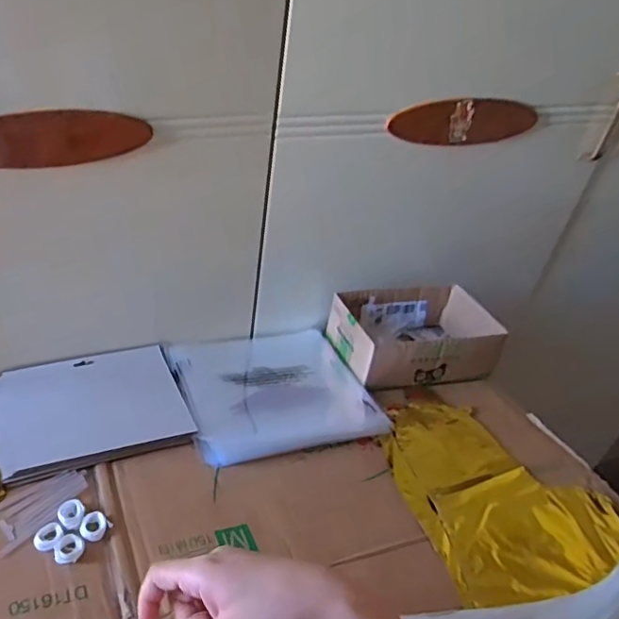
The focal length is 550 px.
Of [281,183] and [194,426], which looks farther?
[281,183]

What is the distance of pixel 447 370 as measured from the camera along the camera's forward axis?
731mm

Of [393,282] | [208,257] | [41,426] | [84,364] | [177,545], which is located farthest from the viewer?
[393,282]

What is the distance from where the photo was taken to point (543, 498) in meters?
0.592

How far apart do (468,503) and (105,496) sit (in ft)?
1.213

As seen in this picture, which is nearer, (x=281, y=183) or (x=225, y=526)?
(x=225, y=526)

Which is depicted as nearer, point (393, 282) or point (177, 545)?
point (177, 545)

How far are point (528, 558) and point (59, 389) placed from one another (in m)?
0.531

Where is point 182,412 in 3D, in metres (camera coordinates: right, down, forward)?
(-0.145, 0.116, 0.598)

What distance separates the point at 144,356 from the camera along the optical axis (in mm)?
675

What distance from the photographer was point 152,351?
0.685 m

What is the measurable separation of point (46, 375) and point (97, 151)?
270 mm

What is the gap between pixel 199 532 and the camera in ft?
1.584

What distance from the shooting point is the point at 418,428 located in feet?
2.155

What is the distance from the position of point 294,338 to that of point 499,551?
1.237 ft

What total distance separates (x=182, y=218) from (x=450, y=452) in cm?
42.2

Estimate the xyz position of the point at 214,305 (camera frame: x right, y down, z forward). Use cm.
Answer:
(-13.0, -0.5, 73.5)

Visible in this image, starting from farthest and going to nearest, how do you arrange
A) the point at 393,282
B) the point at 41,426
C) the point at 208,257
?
the point at 393,282
the point at 208,257
the point at 41,426

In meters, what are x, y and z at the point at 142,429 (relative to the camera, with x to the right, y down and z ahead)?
(-0.186, 0.132, 0.573)

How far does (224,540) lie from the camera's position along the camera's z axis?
48.3 centimetres

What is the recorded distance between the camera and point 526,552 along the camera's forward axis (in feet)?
1.793

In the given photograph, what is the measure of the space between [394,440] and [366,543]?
0.154m

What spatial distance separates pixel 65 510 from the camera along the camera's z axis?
465mm
